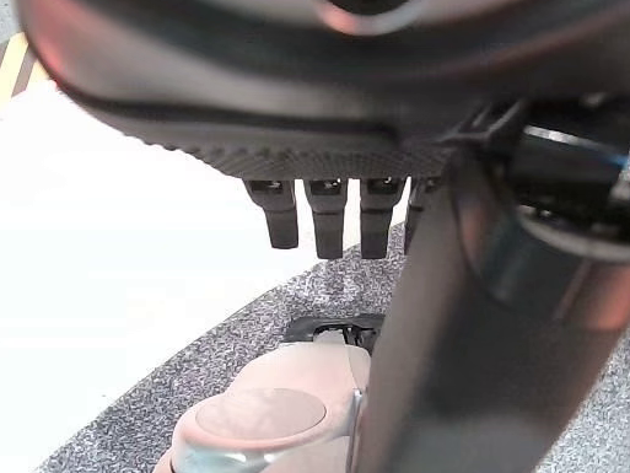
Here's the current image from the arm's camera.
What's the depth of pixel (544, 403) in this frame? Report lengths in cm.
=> Pixel (544, 403) lies at roughly 6.0 cm from the camera.
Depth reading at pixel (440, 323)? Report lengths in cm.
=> The camera is separated from pixel (440, 323) by 6.1 cm.
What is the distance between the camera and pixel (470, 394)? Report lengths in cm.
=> Relative to the camera, pixel (470, 394) sits at a depth of 6.2 cm.
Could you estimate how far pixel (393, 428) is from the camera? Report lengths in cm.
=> The estimated depth of pixel (393, 428) from the camera is 7.4 cm.
